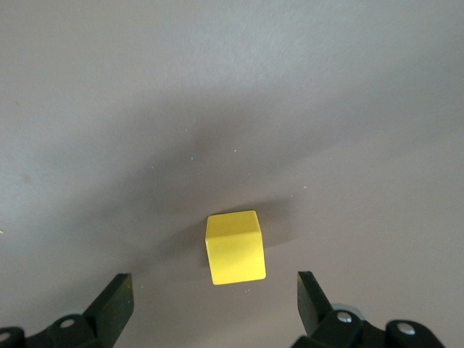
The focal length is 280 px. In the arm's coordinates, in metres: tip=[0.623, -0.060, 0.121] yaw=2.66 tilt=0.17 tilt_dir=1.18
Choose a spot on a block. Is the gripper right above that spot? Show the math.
Block: pixel (234, 237)
Where the gripper would land: (220, 196)
Gap right in the image ≈ 0.013 m
Gap up in the image ≈ -0.021 m
Image right, in the arm's axes = (cos(yaw), sin(yaw)) = (cos(2.66), sin(2.66)) = (-0.886, 0.463)
Image up, in the arm's axes = (-sin(yaw), cos(yaw)) = (-0.463, -0.886)
Move = gap right * image right + gap up * image up = 0.013 * (-0.886, 0.463) + (-0.021) * (-0.463, -0.886) = (-0.002, 0.025) m
Goal = tip + move = (0.623, -0.060) + (-0.002, 0.025) = (0.621, -0.035) m
Length of the move = sqrt((-0.002)^2 + 0.025^2) = 0.025 m
Lined up (within 0.02 m)? 0.025 >= 0.02, so no
